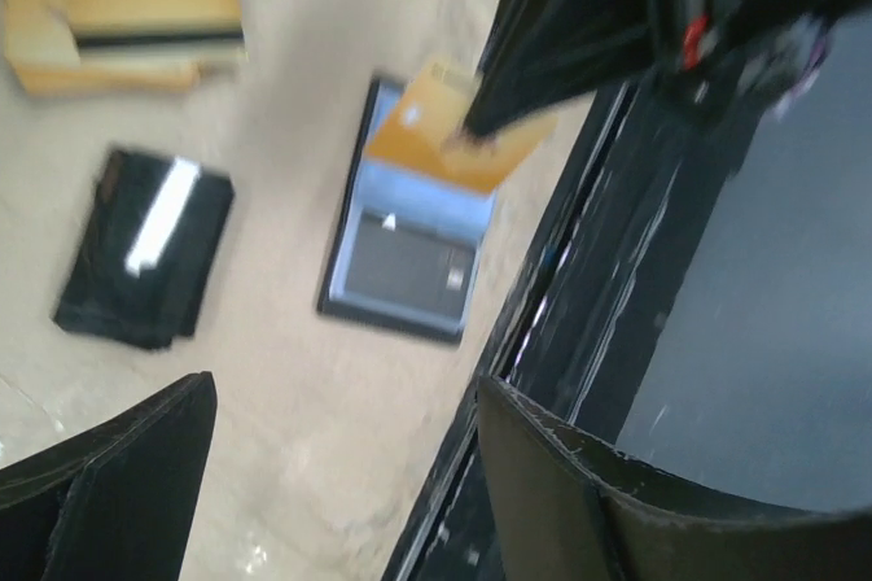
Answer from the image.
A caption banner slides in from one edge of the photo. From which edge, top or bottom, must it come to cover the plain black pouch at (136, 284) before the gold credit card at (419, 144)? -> bottom
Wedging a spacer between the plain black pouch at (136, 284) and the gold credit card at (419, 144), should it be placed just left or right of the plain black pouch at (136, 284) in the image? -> right
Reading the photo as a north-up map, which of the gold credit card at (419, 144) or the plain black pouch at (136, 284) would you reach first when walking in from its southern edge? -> the plain black pouch
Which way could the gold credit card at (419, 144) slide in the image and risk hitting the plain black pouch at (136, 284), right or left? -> left
